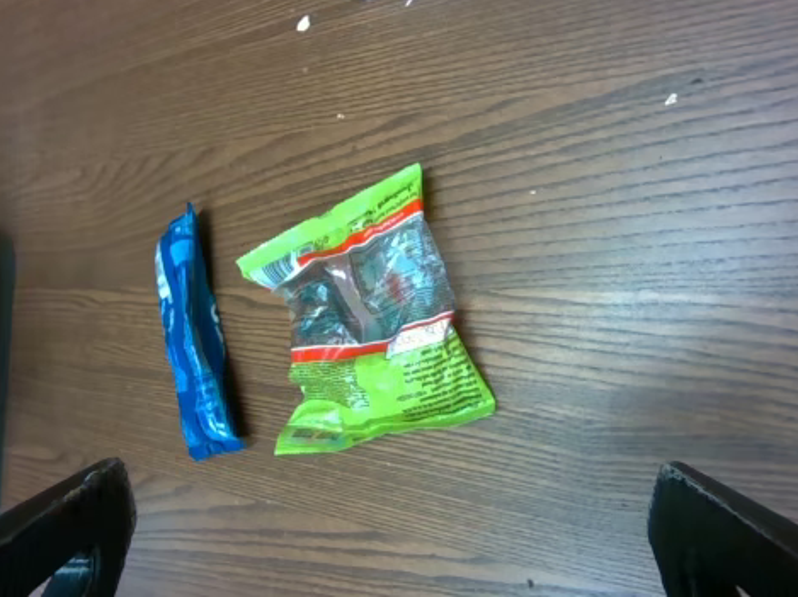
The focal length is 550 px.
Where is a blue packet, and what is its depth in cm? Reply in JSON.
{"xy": [186, 300], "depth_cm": 42.4}
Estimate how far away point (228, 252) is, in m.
0.45
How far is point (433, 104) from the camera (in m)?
0.37
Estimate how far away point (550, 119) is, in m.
0.33
